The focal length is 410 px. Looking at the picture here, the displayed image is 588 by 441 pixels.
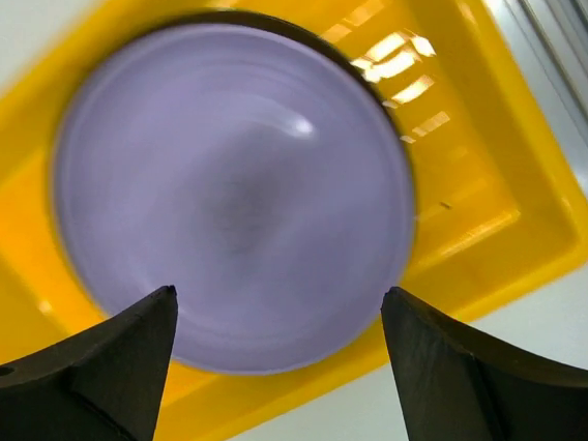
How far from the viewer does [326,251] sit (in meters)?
0.24

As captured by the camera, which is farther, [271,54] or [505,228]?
[505,228]

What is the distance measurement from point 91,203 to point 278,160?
0.12 meters

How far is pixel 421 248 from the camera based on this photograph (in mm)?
281

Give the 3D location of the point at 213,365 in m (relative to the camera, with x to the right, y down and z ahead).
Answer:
(-0.052, 0.094, 0.258)

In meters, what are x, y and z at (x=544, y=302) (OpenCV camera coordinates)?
(0.175, 0.058, 0.283)

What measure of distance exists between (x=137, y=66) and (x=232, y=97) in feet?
0.17

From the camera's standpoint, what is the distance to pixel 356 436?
0.33 metres

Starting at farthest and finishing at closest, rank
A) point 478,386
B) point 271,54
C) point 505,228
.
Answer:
point 505,228, point 271,54, point 478,386

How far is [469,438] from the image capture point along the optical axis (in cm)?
8.0

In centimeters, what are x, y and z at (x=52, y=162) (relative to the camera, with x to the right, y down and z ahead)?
(-14.2, -3.4, 23.6)

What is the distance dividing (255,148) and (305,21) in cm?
8.9

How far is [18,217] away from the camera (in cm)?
30.4

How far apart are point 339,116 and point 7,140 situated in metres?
0.20

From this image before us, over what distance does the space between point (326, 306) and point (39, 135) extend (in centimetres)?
21.5

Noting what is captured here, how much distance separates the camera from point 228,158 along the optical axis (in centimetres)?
23.6

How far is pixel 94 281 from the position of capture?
9.64 inches

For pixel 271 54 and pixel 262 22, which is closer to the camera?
pixel 271 54

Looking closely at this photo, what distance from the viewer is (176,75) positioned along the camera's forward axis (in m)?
0.22

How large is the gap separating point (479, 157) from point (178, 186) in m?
0.19

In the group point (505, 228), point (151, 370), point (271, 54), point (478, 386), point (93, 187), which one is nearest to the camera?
point (478, 386)

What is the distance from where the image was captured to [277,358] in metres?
0.25

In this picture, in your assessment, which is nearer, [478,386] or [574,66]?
[478,386]
